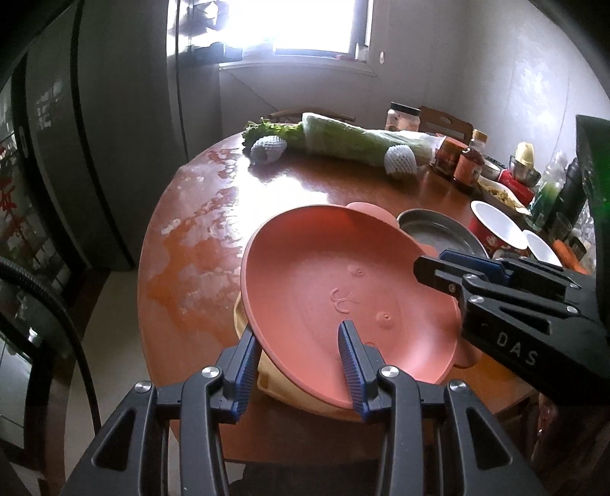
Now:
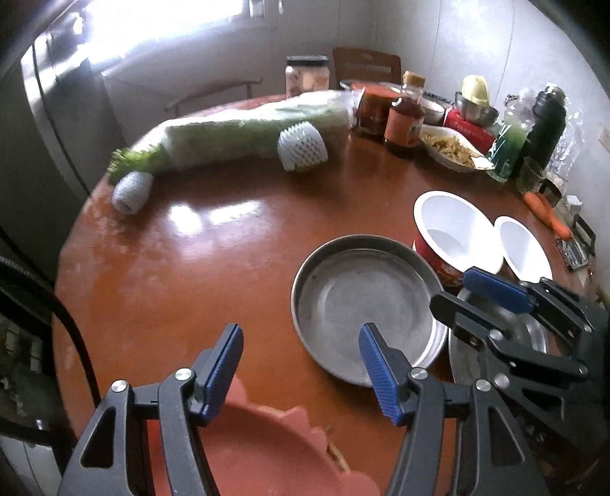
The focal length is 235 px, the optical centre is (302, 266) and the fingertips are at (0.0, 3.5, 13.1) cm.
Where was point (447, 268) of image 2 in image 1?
[490, 240]
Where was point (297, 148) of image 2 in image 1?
[399, 159]
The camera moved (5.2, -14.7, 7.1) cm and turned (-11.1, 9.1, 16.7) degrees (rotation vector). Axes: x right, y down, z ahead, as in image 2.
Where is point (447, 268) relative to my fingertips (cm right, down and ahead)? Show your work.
In image 1: (490, 240)
Lens distortion: too large to triangulate
Depth ~ 18.1 cm
Right of the camera ~ 12.9 cm
Down from the camera ~ 0.2 cm
From the fingertips = (right, down, depth) - fingertips = (12.9, 0.2, 18.1) - (0.0, 3.5, 13.1) = (12.9, -3.3, 5.0) cm
Would the fingertips close on that exact spot? no
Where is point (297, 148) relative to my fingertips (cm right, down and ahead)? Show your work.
In image 1: (399, 159)
Lens distortion: too large to triangulate
Depth ~ 26.4 cm
Right of the camera ~ -0.6 cm
Down from the camera ~ -14.6 cm
From the fingertips = (right, down, depth) - fingertips = (-0.6, -14.6, 26.4) - (0.0, 3.5, 13.1) = (-0.6, -18.1, 13.3) cm
Would the fingertips close on that exact spot? no
